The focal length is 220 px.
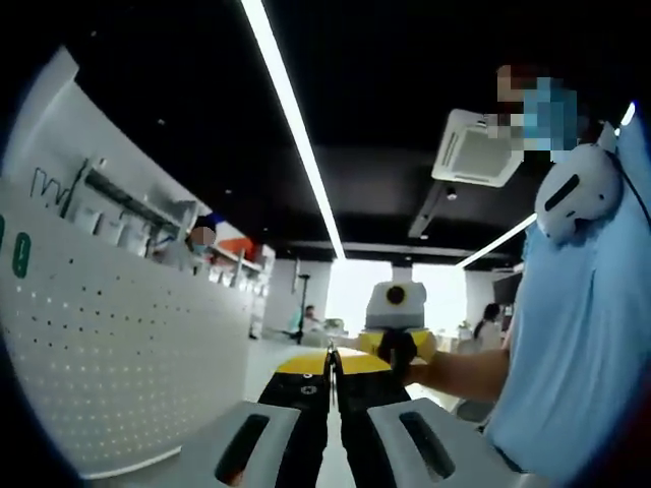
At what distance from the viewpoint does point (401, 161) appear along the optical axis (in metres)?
2.332

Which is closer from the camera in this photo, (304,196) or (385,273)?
(304,196)

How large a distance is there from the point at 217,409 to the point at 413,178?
296.2 cm

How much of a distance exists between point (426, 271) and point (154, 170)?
6.130 m

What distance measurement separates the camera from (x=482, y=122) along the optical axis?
123.4 cm

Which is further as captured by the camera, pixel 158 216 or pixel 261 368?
pixel 158 216

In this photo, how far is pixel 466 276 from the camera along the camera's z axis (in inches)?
199.04

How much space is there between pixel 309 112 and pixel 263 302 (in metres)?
4.352

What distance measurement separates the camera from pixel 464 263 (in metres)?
4.909

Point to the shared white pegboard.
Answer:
(122, 356)

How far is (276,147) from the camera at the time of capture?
2.263m

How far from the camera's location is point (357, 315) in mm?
5265

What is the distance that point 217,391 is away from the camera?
1.194 ft

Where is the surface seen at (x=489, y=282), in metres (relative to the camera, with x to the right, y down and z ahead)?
(4.561, 0.967, 4.817)

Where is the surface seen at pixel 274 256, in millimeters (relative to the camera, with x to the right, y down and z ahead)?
(-1459, 235, 5688)

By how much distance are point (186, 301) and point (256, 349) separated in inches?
49.72

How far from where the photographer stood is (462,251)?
4.533m

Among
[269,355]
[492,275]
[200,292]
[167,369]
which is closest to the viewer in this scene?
[167,369]
